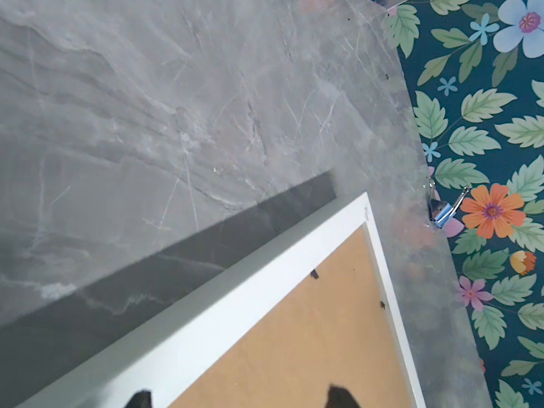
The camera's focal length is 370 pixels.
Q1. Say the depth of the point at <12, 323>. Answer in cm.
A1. ~10.4 cm

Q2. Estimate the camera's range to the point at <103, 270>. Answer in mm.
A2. ~130 mm

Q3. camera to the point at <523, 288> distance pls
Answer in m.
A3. ~0.639 m

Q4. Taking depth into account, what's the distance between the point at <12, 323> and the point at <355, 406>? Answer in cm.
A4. ~9.8 cm

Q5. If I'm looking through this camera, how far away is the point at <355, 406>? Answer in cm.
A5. ~9.1 cm

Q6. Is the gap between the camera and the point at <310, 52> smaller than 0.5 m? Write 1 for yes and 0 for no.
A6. 1

